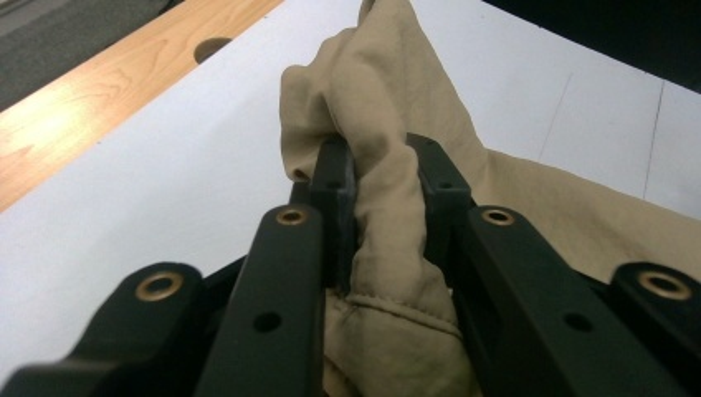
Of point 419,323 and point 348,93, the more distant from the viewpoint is point 348,93.
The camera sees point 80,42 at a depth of 49in.
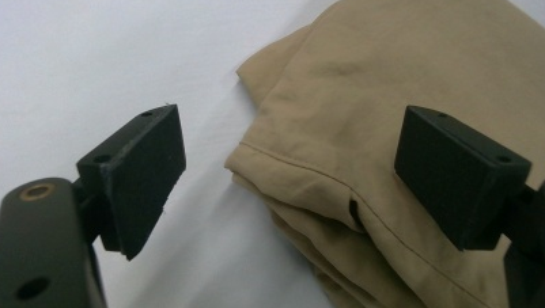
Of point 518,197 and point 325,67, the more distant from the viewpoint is point 325,67.
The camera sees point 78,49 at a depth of 6in.
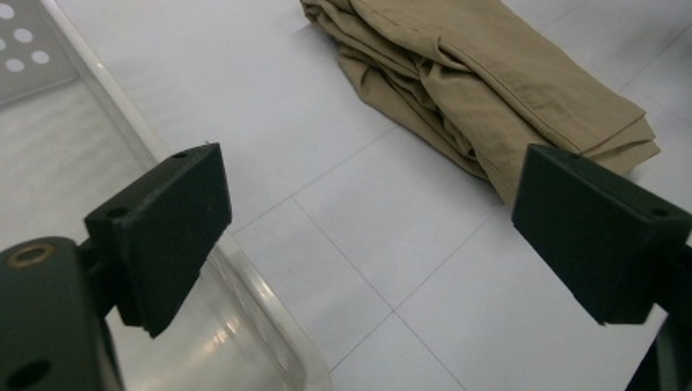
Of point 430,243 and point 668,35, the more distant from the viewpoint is point 668,35.
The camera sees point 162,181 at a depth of 3in.
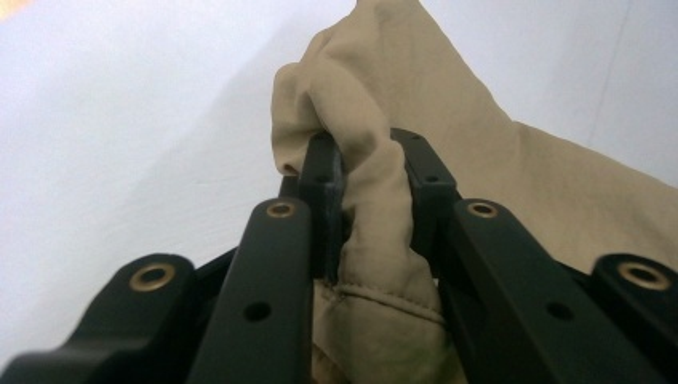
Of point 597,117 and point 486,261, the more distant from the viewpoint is point 597,117.
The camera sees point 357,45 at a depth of 5in.
